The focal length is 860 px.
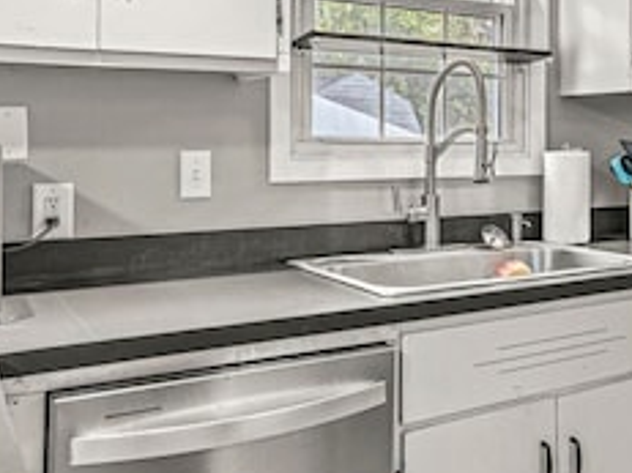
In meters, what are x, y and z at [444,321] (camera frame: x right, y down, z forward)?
(0.28, 0.18, 1.84)

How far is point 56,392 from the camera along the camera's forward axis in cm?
154

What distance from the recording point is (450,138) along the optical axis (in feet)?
7.93

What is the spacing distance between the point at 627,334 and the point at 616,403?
6.7 inches

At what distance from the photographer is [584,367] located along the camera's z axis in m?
2.02

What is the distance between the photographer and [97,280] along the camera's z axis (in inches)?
85.2

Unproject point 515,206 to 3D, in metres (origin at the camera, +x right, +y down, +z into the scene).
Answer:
(0.65, -0.10, 2.74)

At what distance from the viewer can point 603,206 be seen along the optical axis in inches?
115

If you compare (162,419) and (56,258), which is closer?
(162,419)

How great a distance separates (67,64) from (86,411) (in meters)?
0.74

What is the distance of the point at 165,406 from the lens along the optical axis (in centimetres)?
159

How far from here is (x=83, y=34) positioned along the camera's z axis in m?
1.86

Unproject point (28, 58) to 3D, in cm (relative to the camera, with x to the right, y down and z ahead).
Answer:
(-57, -37, 185)

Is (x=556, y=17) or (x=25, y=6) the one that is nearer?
(x=25, y=6)

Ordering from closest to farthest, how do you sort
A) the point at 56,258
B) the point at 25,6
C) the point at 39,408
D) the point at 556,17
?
1. the point at 39,408
2. the point at 25,6
3. the point at 56,258
4. the point at 556,17

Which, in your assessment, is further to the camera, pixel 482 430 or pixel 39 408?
pixel 482 430

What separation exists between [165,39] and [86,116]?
1.14 ft

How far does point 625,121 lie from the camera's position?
2954mm

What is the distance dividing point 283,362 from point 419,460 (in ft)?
1.27

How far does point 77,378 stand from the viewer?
1545 mm

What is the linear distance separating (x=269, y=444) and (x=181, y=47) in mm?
874

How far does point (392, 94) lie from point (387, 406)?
113cm

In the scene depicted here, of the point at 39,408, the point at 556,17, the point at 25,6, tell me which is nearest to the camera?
the point at 39,408
